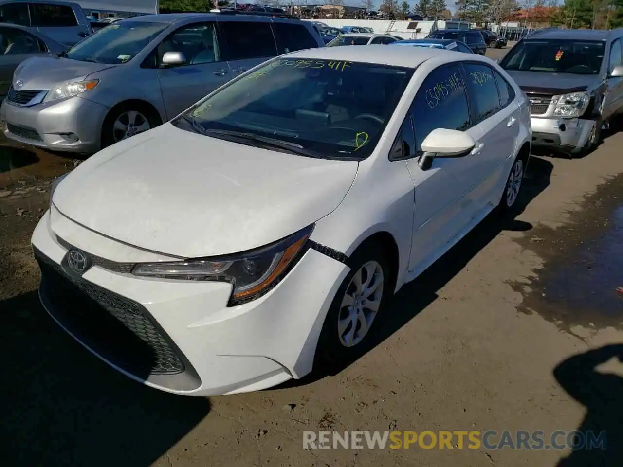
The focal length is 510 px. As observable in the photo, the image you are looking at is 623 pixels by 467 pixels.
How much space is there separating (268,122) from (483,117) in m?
1.83

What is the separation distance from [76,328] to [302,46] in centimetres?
638

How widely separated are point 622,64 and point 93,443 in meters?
9.61

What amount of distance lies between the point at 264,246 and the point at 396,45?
2551 mm

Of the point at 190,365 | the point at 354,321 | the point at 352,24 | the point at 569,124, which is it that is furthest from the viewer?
the point at 352,24

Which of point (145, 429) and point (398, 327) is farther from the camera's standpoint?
point (398, 327)

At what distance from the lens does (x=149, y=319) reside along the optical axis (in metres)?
2.19

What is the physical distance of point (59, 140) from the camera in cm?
567

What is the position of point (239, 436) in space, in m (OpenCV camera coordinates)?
(-0.35, 0.97, 2.44)

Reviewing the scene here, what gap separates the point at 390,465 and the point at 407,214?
4.42 ft

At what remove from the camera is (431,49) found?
3.90 meters

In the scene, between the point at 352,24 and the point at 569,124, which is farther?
the point at 352,24

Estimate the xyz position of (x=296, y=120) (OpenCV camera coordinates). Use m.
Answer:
(-0.10, -0.73, 3.29)

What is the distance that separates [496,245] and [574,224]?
45.7 inches

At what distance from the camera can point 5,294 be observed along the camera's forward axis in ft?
11.2

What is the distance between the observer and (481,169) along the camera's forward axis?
13.1 ft

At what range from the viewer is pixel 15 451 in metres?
2.29

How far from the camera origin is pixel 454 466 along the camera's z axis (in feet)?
7.68

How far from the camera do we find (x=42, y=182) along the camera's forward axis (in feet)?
18.2

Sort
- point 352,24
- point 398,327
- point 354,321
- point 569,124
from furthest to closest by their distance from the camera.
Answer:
1. point 352,24
2. point 569,124
3. point 398,327
4. point 354,321

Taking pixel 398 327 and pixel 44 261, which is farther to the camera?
pixel 398 327

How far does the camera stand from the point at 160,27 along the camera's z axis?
648 cm

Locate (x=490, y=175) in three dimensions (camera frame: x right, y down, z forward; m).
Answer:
(1.49, -0.49, 4.25)
